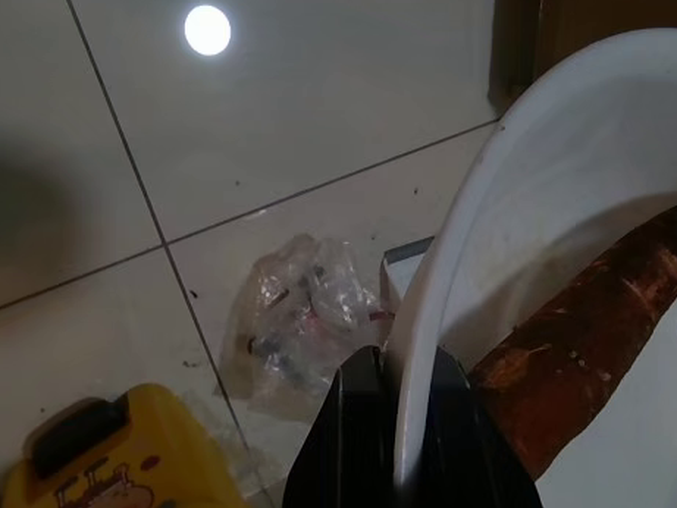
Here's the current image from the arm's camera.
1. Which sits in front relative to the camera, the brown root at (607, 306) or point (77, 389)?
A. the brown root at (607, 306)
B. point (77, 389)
A
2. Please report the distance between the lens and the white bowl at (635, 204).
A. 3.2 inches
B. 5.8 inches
B
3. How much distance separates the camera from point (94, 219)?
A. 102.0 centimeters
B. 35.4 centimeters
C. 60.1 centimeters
C
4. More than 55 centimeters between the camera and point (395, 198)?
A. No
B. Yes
B
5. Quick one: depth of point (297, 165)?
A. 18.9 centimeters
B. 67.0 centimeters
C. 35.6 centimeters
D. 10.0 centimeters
B
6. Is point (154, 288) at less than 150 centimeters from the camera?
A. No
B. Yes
B
